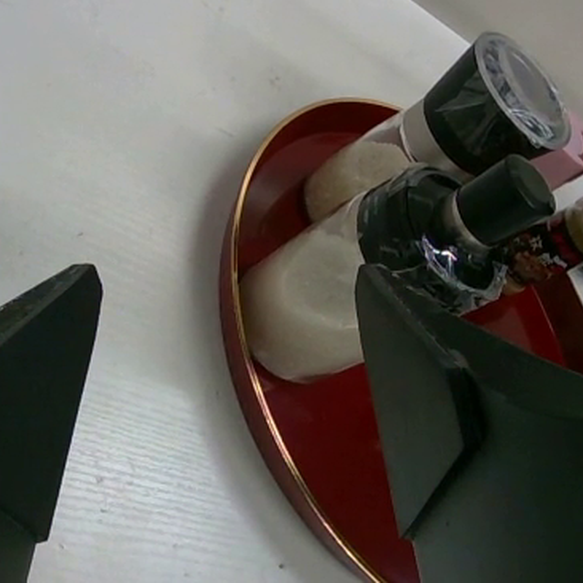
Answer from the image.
Q1. Which way must you shift to be aligned with the red tray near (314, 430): left or right?
A1. right

Q2. How far to go forward till I'm level with the red tray? Report lengths in cm. Digits only.
A2. 2

